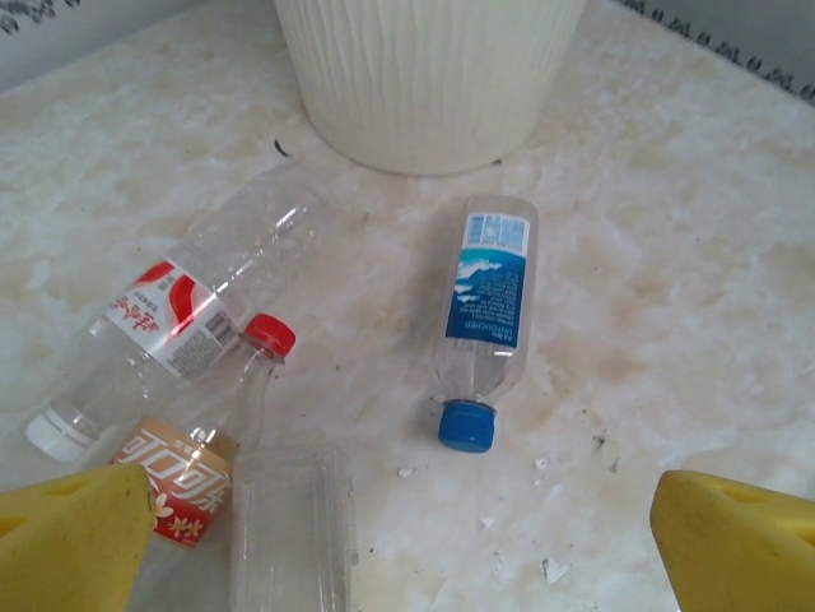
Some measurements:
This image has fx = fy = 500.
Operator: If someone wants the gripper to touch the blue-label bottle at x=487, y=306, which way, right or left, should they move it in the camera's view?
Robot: Right.
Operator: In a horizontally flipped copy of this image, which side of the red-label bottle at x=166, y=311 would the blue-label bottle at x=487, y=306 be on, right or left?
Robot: Left.
